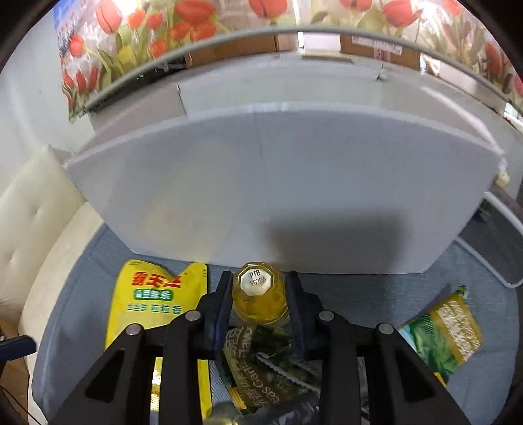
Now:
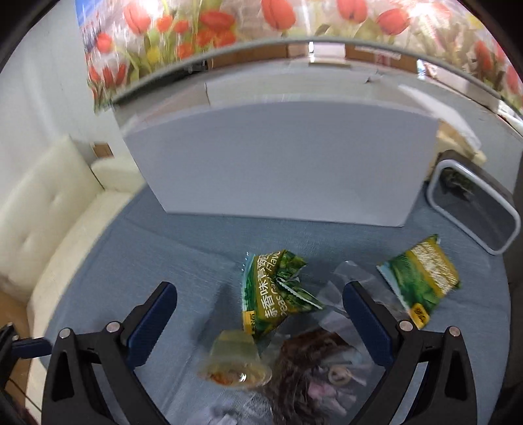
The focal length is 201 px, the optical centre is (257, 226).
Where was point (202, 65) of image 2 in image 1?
[180, 62]
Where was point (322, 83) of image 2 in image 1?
[320, 79]
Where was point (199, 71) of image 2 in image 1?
[179, 69]
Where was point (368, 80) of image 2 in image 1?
[379, 77]
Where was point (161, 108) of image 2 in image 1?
[117, 120]
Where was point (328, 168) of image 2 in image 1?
[347, 218]
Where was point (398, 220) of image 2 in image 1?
[423, 266]
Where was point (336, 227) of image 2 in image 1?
[345, 281]
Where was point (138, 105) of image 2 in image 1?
[113, 111]
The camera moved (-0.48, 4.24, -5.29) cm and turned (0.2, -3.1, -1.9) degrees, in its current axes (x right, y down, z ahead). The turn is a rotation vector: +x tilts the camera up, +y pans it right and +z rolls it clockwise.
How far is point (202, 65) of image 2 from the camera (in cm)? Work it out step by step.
Match in image 1: (180, 62)
Lens distortion: too large to triangulate
Depth ~ 39.1 cm
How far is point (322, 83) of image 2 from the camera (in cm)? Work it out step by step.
Match in image 1: (320, 79)
Lens distortion: too large to triangulate
Depth ~ 24.0 cm
